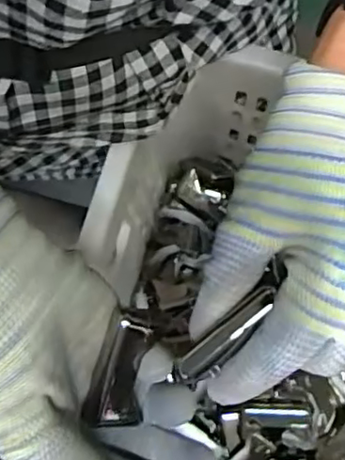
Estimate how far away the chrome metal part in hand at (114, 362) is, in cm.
28.6
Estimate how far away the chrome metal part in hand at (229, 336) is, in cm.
26.7
